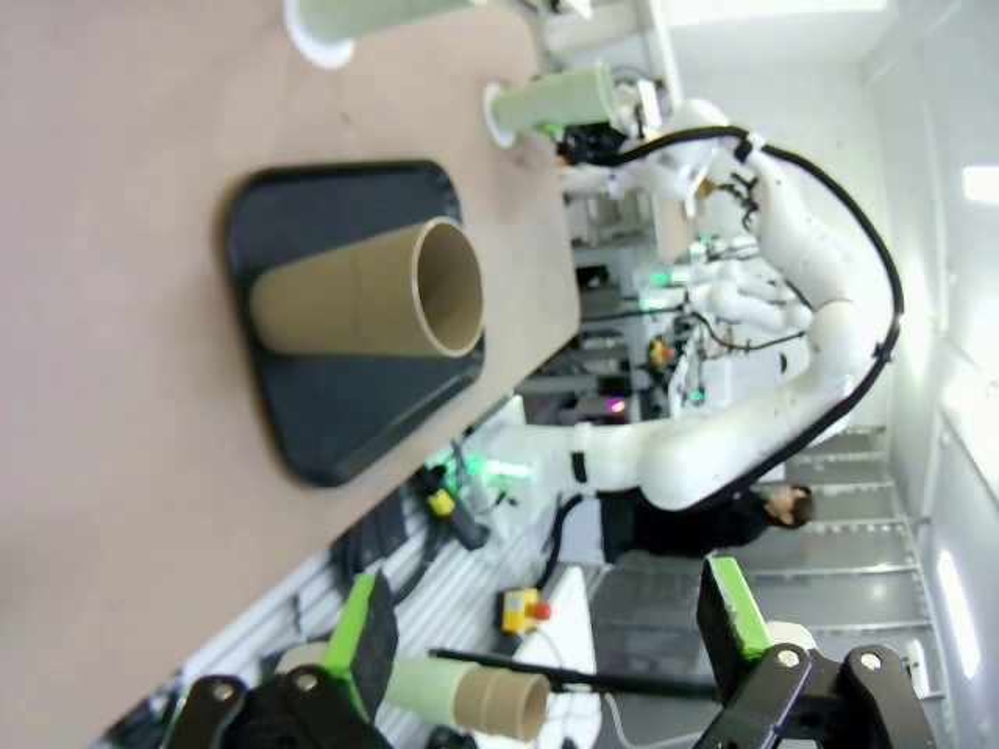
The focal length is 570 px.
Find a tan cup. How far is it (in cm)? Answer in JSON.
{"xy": [397, 292], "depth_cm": 31.5}
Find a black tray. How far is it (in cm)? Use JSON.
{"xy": [337, 409], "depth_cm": 47.5}
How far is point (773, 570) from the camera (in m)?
3.769
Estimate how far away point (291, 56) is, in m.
0.415
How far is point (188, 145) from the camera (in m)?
0.334
